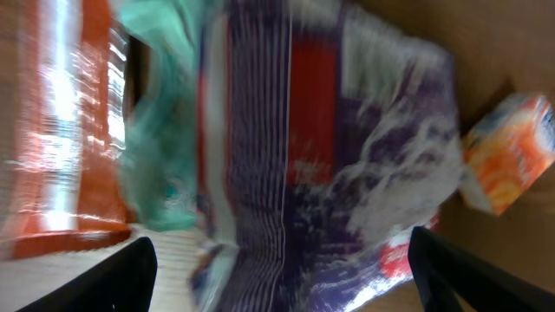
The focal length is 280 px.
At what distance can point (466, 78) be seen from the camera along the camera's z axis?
202 mm

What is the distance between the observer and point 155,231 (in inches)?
5.99

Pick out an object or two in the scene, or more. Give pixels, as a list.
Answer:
- crinkly purple-and-red plastic packet (329, 148)

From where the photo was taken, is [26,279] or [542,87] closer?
[26,279]

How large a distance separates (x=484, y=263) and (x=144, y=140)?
0.141 m

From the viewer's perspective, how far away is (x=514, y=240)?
23.3 cm

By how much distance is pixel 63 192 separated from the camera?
0.123 meters

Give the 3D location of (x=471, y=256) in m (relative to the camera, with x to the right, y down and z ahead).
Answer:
(0.050, 0.026, 0.071)

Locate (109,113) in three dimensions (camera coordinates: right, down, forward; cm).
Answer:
(-7.3, -1.8, 12.3)

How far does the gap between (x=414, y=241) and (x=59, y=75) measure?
15.2 centimetres

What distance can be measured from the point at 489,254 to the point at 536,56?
0.527 feet

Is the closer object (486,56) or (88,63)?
(88,63)

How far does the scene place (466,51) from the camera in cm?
19.9

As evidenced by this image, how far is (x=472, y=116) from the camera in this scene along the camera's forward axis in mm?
207

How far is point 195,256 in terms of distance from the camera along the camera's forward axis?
0.536 feet

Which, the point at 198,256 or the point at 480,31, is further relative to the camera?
the point at 480,31

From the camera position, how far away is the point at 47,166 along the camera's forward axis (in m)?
0.122

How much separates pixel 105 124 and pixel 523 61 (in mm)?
287
